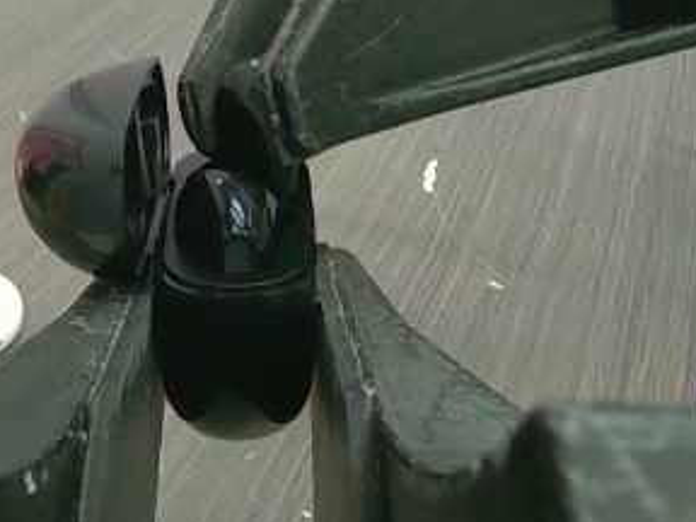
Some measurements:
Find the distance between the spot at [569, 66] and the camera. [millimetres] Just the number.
144
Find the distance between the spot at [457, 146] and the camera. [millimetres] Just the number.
559
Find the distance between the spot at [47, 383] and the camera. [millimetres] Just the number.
88
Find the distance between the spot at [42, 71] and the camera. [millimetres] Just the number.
599
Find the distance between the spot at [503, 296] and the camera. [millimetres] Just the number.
462
